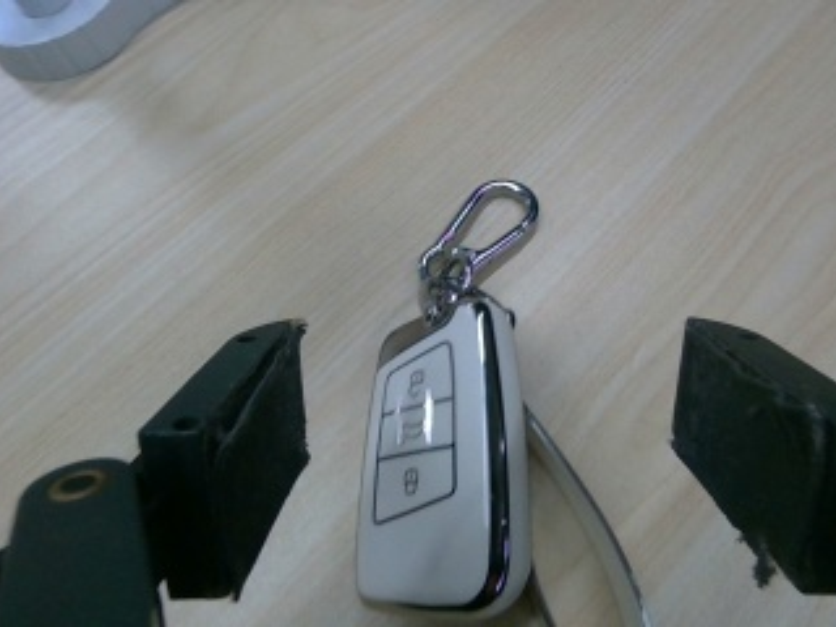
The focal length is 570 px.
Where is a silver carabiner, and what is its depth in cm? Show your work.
Pixel: (453, 265)
Endpoints: (450, 226), (489, 265)
Apparent size = sqrt((489 - 450)^2 + (265 - 226)^2) = 55 px
Physical size ≈ 1.7 cm
Depth = focal length * physical size / apparent size = 570 * 1.7 / 55 = 17.6 cm
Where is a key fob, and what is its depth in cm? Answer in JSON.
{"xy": [445, 508], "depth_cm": 11.7}
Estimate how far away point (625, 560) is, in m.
0.13
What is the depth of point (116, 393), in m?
0.16
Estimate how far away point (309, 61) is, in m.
0.21
